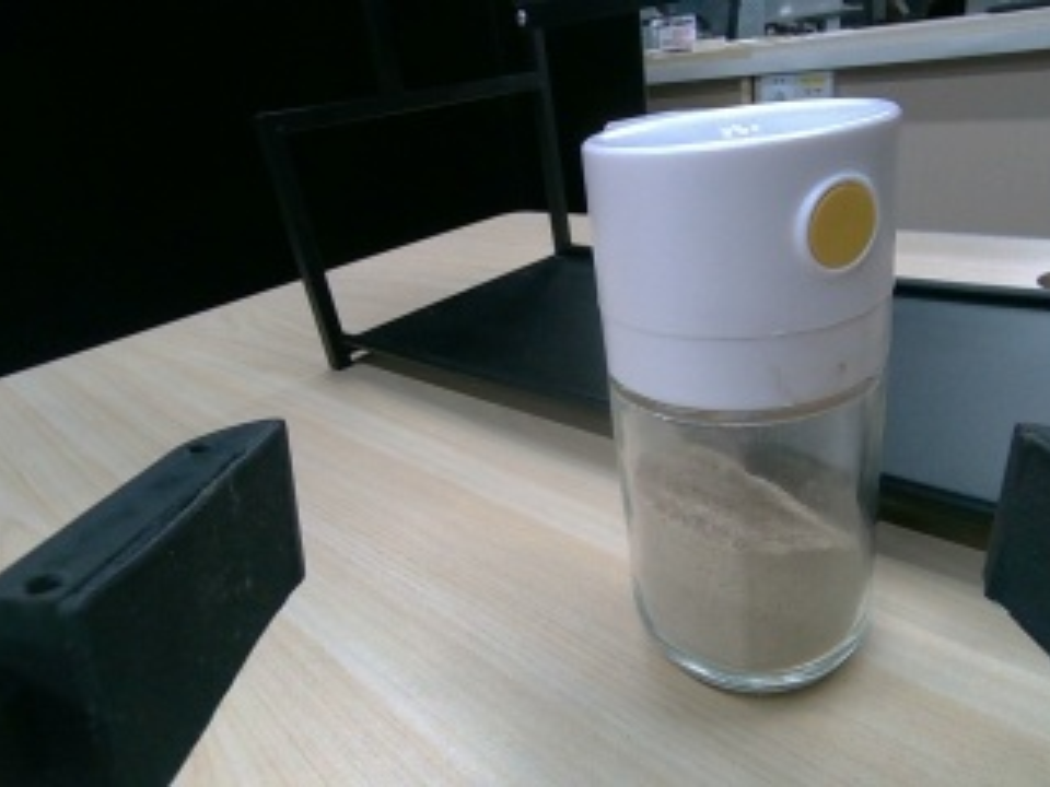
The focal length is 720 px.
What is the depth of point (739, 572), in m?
0.163
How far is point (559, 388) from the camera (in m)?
0.335
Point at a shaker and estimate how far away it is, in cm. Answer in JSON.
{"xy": [743, 395], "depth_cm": 14.2}
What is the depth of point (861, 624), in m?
0.183
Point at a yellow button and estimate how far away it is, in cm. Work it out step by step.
Pixel: (838, 224)
Edge pixels: (841, 181), (841, 267)
Span in pixels = 267 - 181 = 86 px
Actual span ~ 1.5 cm
Distance from the camera = focal length * actual span / span in pixels = 720 * 1.5 / 86 = 12.6 cm
